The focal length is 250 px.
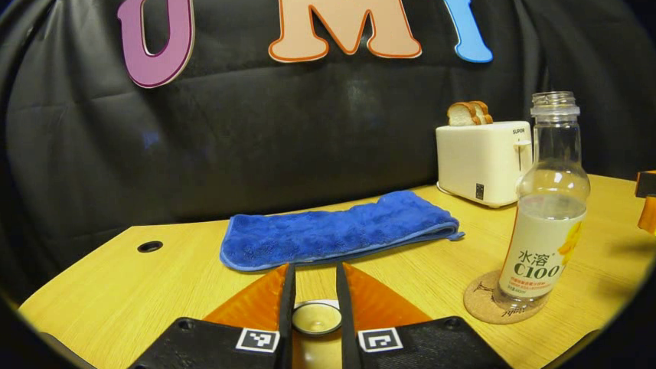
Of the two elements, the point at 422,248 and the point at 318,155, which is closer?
the point at 422,248

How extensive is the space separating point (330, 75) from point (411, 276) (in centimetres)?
41.4

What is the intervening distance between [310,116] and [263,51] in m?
0.176

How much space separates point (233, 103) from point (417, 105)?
385 millimetres

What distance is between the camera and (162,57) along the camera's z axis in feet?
1.096

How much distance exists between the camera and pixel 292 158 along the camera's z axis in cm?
47.4

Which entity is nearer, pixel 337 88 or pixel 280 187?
pixel 337 88

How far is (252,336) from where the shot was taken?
0.071m

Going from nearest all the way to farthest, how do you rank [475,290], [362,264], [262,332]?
[262,332] → [475,290] → [362,264]

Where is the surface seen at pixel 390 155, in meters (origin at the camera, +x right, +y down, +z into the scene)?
(0.134, -0.068, 0.510)

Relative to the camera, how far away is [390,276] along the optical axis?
0.245 meters

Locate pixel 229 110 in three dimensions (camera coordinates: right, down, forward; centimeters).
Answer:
(-18.8, -15.7, 41.9)

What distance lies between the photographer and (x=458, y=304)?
6.90 inches

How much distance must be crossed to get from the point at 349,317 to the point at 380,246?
0.635 feet

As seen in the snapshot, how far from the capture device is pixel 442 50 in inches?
17.94

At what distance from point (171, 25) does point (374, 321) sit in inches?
20.61

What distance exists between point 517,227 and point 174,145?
21.34 inches

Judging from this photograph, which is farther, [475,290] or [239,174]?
[239,174]

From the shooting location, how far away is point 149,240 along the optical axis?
0.384 metres

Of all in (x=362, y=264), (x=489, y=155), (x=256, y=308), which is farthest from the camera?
(x=489, y=155)

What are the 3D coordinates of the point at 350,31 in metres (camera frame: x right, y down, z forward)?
(0.050, -0.348, 0.404)

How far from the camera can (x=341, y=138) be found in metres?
0.478

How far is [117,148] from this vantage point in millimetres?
387
